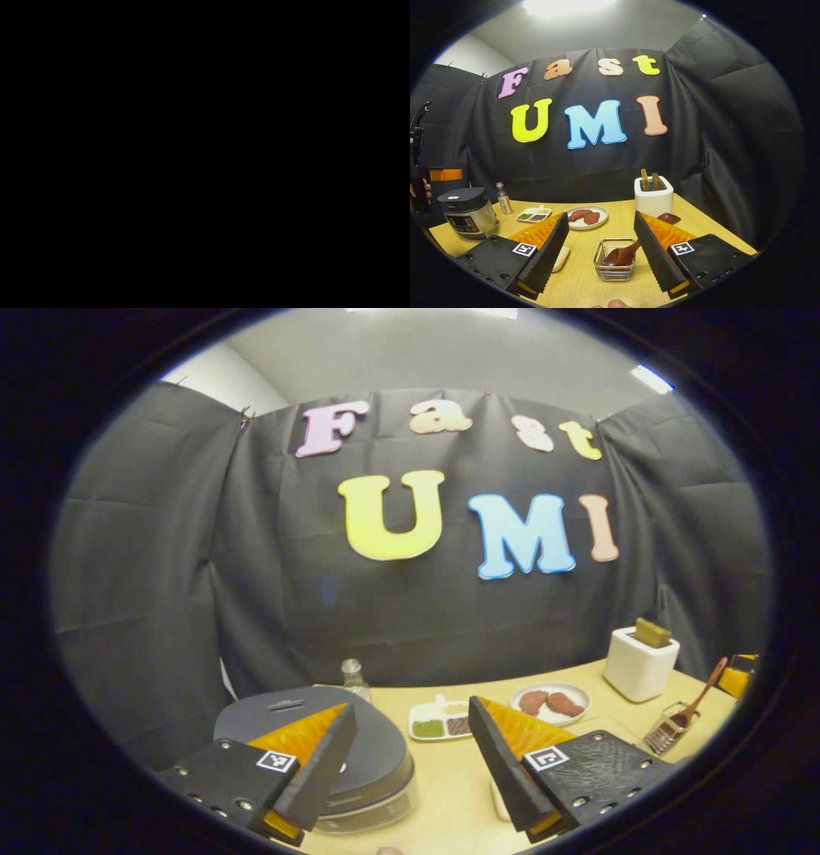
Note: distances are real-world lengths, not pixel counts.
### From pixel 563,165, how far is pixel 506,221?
As the crow flies, pixel 563,165 to pixel 506,221 is 48.7 centimetres.

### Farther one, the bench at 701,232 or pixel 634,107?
As for the bench at 701,232 and pixel 634,107, the farther away is pixel 634,107.

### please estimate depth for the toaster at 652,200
Measured from the camera, the toaster at 652,200 is 37.3 centimetres away.

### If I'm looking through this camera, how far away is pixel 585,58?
The distance between the lens and pixel 585,58 is 80.6 centimetres.

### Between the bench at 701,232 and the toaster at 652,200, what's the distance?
In the real scene, the bench at 701,232 and the toaster at 652,200 are separated by 22.3 centimetres, point to point.

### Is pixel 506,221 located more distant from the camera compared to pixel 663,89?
No

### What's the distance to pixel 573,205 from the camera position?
As far as I can tell, pixel 573,205 is 66.4 centimetres from the camera.

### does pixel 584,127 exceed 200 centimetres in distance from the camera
No

